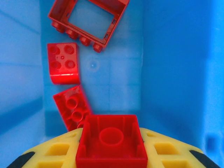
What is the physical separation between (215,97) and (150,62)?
84 mm

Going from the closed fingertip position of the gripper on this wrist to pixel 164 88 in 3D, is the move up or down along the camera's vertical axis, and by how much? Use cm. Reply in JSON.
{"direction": "up", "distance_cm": 3.2}

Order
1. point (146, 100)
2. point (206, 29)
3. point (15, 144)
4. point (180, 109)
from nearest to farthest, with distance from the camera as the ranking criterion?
1. point (206, 29)
2. point (180, 109)
3. point (15, 144)
4. point (146, 100)

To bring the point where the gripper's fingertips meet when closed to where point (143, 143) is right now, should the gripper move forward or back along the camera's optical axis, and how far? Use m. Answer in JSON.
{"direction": "back", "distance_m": 0.026}

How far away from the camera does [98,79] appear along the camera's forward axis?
0.176 m

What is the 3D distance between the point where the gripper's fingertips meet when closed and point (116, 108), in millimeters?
89

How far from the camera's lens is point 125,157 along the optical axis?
0.062 metres

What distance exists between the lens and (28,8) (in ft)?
0.436

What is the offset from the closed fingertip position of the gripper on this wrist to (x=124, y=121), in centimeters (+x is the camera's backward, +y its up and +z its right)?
(1.4, 1.4, 0.8)

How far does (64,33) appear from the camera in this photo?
0.165 m

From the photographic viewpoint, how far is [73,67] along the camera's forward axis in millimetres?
154

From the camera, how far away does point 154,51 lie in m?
0.139

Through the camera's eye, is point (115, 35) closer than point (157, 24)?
No

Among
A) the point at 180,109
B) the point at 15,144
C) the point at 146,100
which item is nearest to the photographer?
the point at 180,109

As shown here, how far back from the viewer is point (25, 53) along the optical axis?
0.127 metres

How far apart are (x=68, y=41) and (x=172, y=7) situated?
117 mm

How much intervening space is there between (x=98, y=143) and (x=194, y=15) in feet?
0.301

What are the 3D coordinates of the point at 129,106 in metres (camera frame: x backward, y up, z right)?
(-0.182, -0.029, 0.026)

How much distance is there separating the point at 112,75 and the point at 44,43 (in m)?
0.092

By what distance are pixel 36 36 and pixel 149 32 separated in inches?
4.88

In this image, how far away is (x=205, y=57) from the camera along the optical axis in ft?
0.240

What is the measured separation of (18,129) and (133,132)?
103 millimetres

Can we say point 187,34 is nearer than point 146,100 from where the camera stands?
Yes

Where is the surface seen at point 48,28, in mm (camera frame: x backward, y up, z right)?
(-163, 67, -73)

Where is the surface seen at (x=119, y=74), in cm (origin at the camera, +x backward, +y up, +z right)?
(-17.8, 1.3, 1.3)

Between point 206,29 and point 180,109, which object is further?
point 180,109

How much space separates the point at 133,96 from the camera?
18.1 centimetres
